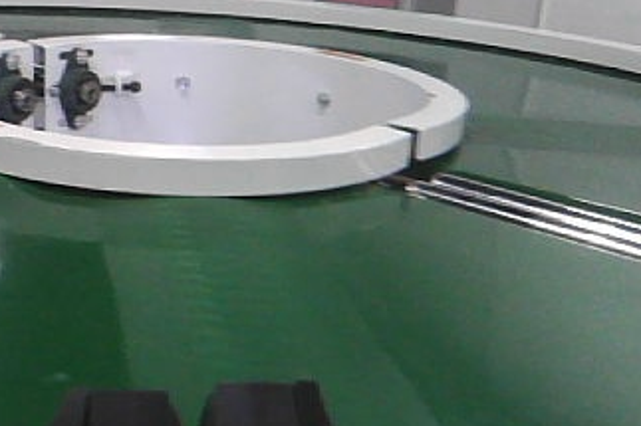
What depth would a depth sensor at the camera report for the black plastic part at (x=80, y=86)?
121.2 centimetres
